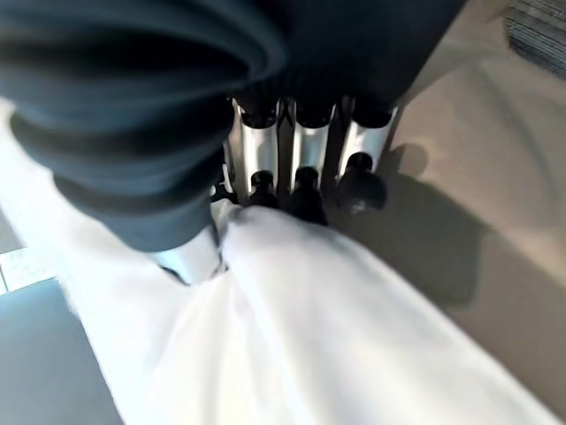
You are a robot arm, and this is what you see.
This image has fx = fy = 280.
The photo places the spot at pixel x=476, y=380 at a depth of 8.6 centimetres.
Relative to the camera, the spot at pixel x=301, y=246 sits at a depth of 11.1 centimetres.
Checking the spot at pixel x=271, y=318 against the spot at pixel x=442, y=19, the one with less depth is the spot at pixel x=442, y=19.
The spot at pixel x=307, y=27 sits 6.7 centimetres from the camera.
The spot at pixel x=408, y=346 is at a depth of 9.2 centimetres.
